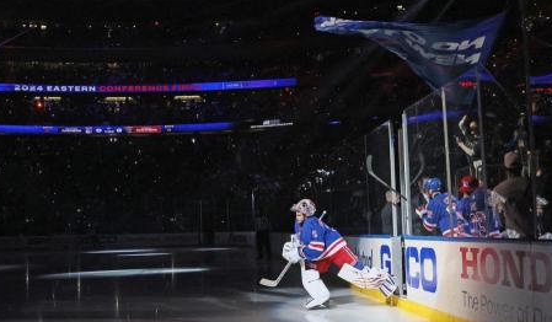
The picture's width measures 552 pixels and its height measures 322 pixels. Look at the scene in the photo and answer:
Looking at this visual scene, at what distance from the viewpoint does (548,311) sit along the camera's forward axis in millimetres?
6647

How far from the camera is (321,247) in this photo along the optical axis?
11247 mm

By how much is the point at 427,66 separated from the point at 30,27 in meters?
42.5

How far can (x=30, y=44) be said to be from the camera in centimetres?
4761

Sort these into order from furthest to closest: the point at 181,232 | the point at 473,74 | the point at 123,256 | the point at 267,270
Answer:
the point at 181,232 → the point at 123,256 → the point at 267,270 → the point at 473,74

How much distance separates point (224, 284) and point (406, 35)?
8.21 metres

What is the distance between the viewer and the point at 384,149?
12.3 meters

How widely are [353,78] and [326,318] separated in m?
37.1

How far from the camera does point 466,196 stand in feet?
30.1

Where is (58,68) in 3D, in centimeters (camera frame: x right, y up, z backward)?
(-1442, 615, -5250)

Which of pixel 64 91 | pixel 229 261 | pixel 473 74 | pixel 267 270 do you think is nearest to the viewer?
pixel 473 74

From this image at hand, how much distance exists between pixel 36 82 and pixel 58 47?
131 inches

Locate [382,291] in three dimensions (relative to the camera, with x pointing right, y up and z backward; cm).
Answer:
(151, -185, -1125)

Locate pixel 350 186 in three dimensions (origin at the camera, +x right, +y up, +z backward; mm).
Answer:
(1435, -482, -15186)

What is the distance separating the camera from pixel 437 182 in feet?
33.9

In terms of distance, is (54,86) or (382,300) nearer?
(382,300)

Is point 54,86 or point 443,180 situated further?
point 54,86

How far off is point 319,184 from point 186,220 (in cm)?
2234

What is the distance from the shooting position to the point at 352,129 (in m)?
43.3

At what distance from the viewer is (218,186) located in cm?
4379

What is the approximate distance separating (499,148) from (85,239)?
36.1 metres

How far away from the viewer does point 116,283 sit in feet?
57.0

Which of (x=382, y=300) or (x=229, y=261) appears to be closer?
(x=382, y=300)
